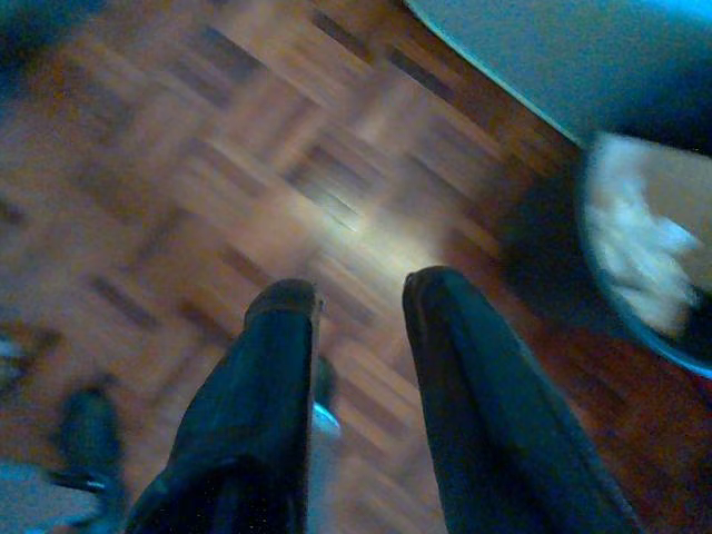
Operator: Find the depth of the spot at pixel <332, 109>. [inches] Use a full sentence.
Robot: The camera sees the spot at pixel <332, 109> at a depth of 27.7 inches.
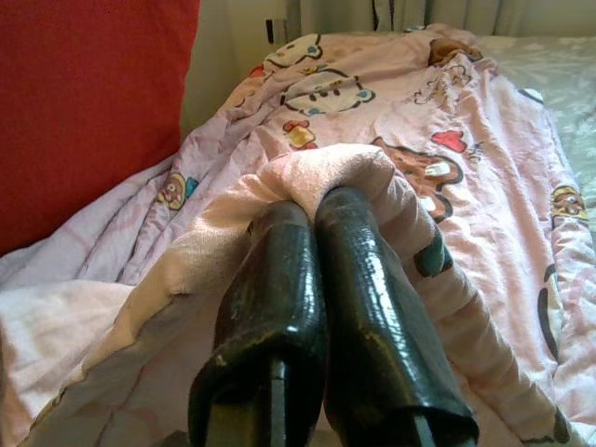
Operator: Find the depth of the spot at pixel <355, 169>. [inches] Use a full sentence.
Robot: The camera sees the spot at pixel <355, 169> at a depth of 3.9 inches.
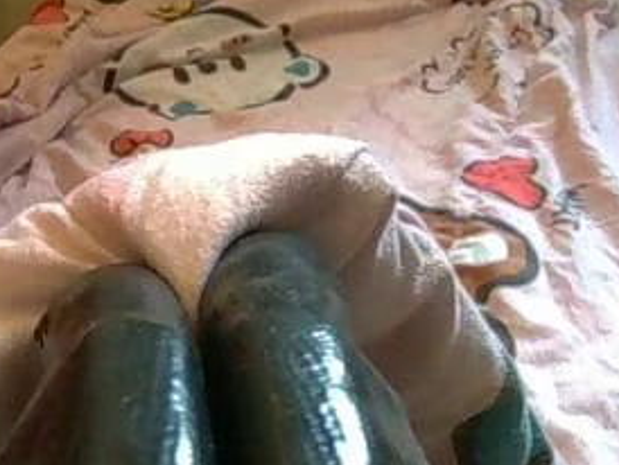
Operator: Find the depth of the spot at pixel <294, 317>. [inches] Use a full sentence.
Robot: The camera sees the spot at pixel <294, 317> at a depth of 3.1 inches.
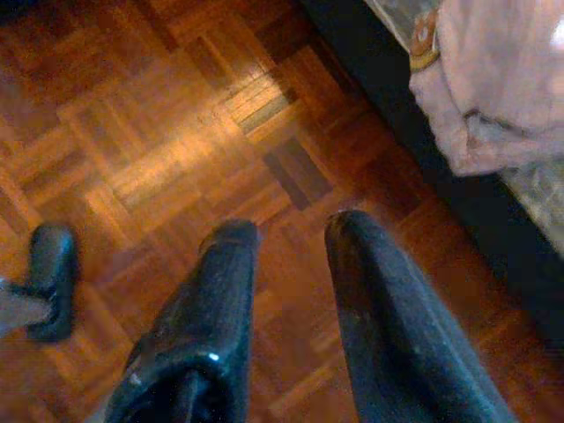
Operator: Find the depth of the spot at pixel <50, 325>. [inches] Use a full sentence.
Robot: The camera sees the spot at pixel <50, 325> at a depth of 24.2 inches.
